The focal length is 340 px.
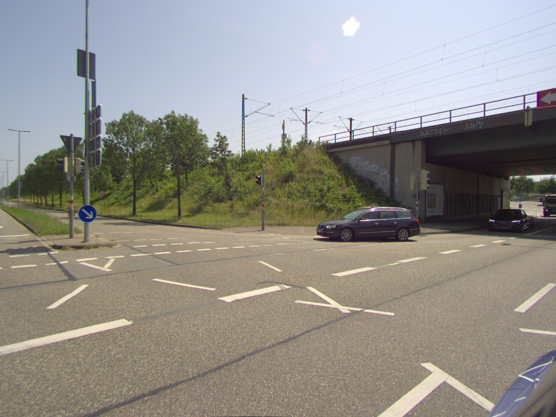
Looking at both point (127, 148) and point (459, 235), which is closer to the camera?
point (459, 235)

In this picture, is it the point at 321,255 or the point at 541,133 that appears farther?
the point at 541,133

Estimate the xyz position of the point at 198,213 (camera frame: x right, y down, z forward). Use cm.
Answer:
(-765, 48, 3272)

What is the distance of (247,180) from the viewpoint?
34048 millimetres

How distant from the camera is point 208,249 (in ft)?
35.8

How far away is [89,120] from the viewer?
469 inches

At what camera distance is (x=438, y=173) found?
2942cm

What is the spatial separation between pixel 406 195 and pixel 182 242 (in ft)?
68.3

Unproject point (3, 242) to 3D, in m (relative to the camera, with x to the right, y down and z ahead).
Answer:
(-10.36, 1.23, 12.29)

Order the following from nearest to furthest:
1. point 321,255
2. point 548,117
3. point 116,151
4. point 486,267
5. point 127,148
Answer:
point 486,267 < point 321,255 < point 548,117 < point 127,148 < point 116,151

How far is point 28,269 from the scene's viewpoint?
7.27 m

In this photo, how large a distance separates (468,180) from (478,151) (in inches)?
368

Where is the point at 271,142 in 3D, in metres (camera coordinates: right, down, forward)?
(-0.79, -7.31, 39.82)

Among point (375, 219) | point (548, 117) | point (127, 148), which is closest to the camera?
point (375, 219)

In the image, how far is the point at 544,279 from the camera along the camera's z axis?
7.52m

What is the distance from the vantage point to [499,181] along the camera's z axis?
143ft

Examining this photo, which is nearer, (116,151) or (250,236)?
(250,236)

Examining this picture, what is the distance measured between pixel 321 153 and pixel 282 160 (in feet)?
13.7

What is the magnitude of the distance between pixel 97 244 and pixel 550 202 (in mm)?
54407

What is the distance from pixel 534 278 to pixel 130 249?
10.4 meters

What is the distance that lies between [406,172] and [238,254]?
2185 centimetres

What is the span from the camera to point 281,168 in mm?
30353

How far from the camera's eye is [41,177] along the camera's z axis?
2600 inches
